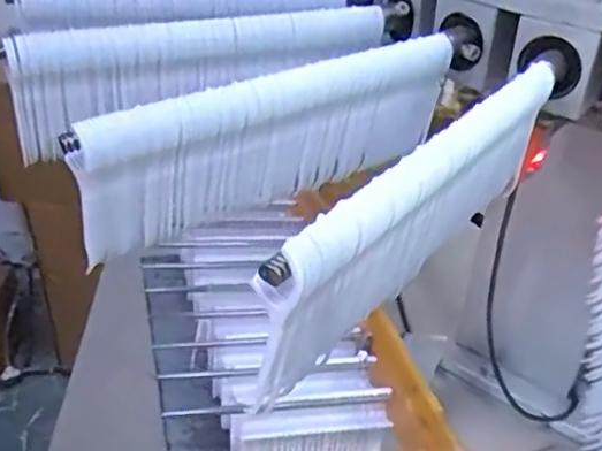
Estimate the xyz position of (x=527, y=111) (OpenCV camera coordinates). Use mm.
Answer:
(107, -54, 333)

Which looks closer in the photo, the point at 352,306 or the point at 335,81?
the point at 352,306

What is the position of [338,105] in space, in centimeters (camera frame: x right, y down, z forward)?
(1.8, -5.8, 34.0)

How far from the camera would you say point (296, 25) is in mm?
392

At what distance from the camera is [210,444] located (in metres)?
0.51

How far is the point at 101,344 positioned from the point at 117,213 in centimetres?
33.5

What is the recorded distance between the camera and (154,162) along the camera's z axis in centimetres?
28.5

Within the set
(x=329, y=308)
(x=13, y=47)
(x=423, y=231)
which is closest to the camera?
(x=329, y=308)

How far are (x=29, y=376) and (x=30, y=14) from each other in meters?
1.47

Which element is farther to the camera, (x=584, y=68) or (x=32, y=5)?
(x=32, y=5)

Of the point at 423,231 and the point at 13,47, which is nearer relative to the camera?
the point at 423,231

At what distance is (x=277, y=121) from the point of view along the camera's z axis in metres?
0.32

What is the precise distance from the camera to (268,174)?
13.36 inches

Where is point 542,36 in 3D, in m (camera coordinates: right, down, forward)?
(0.122, -0.095, 0.355)

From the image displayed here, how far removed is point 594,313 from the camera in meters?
0.56

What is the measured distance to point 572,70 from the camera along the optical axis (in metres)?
0.35

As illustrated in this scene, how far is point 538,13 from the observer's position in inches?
13.95

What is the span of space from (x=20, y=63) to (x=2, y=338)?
5.228 feet

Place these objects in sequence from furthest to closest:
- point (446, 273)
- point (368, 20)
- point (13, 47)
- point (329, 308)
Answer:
1. point (446, 273)
2. point (368, 20)
3. point (13, 47)
4. point (329, 308)

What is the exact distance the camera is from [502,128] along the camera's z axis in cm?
30.9

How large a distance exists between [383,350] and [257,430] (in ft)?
0.30

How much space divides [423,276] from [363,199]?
0.44m

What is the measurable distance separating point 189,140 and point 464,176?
4.57 inches
